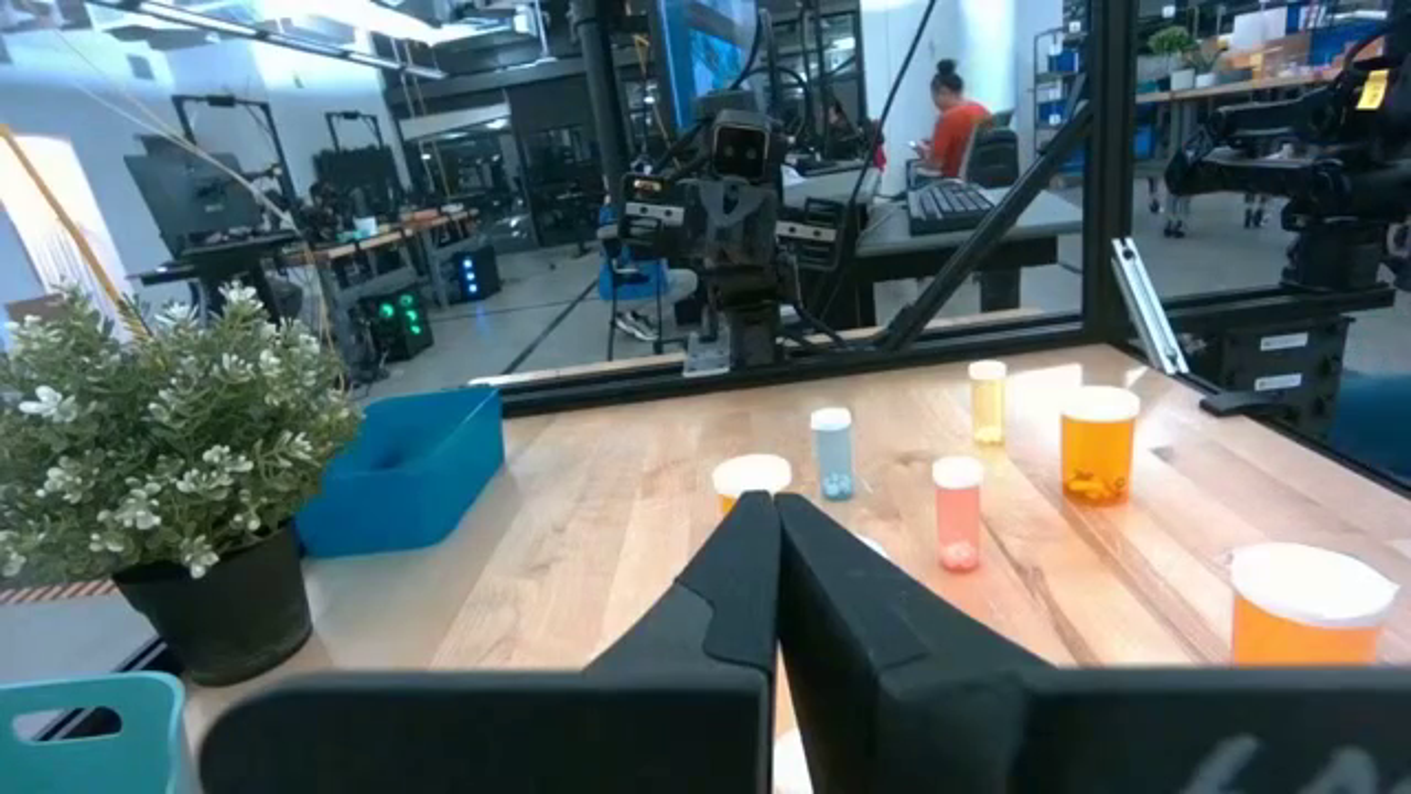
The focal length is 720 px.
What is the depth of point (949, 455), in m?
0.546
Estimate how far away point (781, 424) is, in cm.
65.4
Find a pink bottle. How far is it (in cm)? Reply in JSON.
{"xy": [957, 473], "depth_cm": 38.8}
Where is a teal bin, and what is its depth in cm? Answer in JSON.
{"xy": [408, 475], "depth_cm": 49.9}
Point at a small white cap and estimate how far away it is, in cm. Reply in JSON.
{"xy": [1306, 583], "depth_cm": 25.6}
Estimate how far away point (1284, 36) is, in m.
3.448
